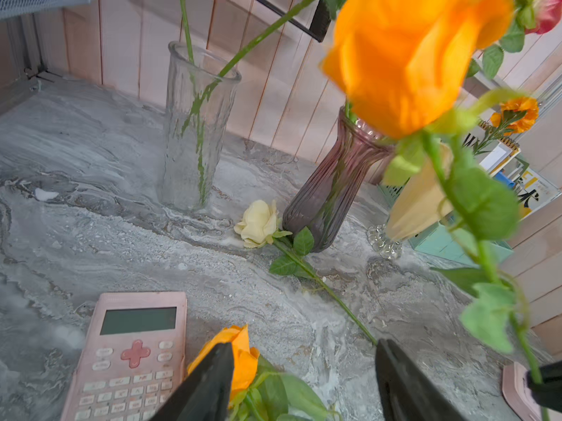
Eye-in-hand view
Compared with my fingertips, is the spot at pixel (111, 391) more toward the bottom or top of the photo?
The spot at pixel (111, 391) is nearer the bottom of the photo than the fingertips.
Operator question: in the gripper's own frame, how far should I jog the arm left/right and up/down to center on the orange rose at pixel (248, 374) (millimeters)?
It's 48 millimeters left and 117 millimeters down in the gripper's frame.
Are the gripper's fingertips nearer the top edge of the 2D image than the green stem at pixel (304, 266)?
No.
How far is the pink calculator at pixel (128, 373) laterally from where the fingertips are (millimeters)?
From here, 148 millimeters left.
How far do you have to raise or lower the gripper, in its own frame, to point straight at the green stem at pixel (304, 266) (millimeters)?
The TCP, moving up or down in gripper coordinates to center on the green stem at pixel (304, 266), needs to go 148 millimeters down.
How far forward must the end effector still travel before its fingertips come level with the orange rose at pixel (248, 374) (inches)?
That'd be 2.4 inches.
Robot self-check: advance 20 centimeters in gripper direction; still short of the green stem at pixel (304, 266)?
Yes.
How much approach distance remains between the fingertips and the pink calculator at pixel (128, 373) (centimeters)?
About 5.9 centimeters.
